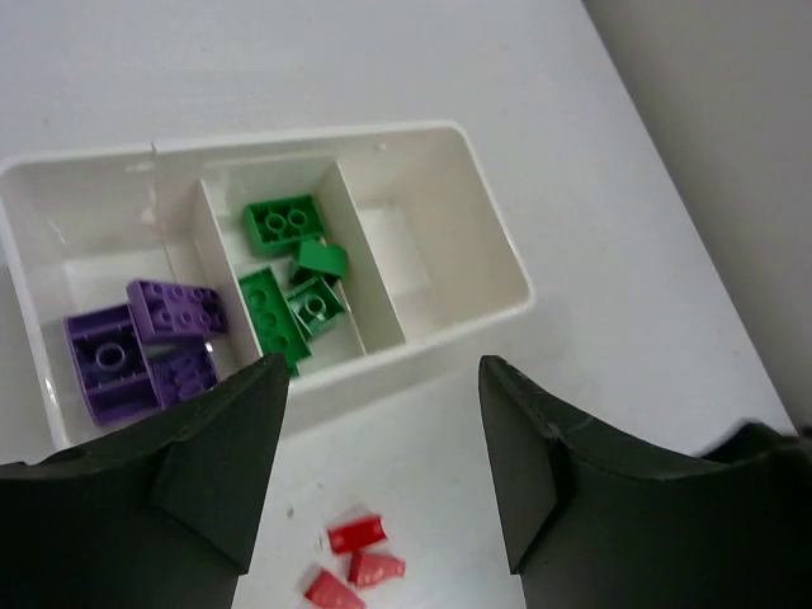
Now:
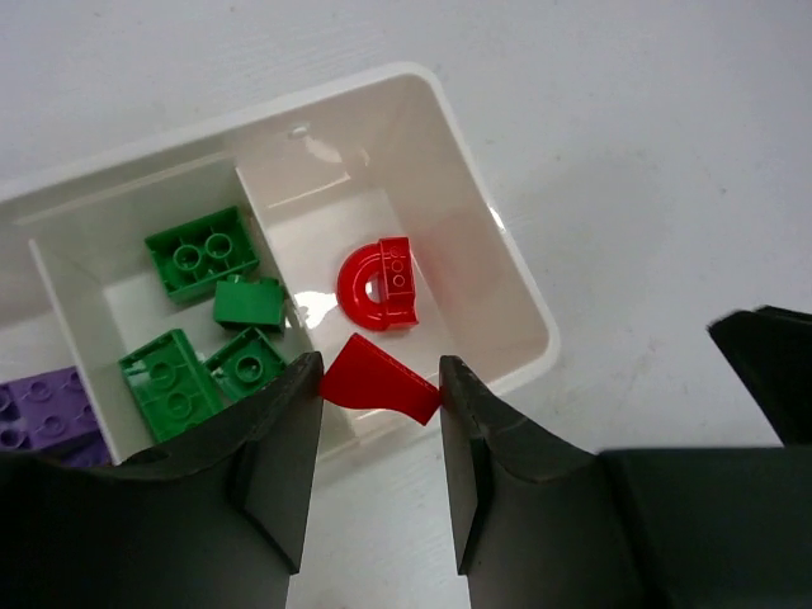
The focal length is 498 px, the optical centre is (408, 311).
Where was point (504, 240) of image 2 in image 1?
[503, 229]
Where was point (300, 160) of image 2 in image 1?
[367, 169]
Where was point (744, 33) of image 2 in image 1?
[613, 153]
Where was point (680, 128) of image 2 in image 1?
[579, 202]
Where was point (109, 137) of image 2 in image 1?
[207, 136]
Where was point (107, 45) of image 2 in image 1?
[209, 74]
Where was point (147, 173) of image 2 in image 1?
[291, 152]
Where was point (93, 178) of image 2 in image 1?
[265, 147]
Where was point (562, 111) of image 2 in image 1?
[509, 178]
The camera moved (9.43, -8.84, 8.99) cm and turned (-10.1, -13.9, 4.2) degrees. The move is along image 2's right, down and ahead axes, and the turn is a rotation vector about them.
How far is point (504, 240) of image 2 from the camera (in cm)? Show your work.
In image 1: (503, 229)
Lens distortion: small
Without the rotation = (503, 229) rotated by (10.1, 13.9, -4.2) degrees = (635, 111)
Shift in x = 635 - 504 = 131 px
Pixels from centre = 635 - 408 = 227 px
Depth = (focal length * move right - pixels from centre * move ahead) / shift = (498 * 9.43 - 227 * 8.99) / 131 = (4696.14 - 2040.73) / 131 = 2655.41 / 131 = 20.3 cm
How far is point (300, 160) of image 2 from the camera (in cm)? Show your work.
In image 1: (367, 169)
Lens distortion: small
Without the rotation = (367, 169) rotated by (10.1, 13.9, -4.2) degrees = (476, 65)
Shift in x = 476 - 300 = 176 px
Pixels from centre = 476 - 408 = 68 px
Depth = (focal length * move right - pixels from centre * move ahead) / shift = (498 * 9.43 - 68 * 8.99) / 176 = (4696.14 - 611.32) / 176 = 4084.82 / 176 = 23.2 cm
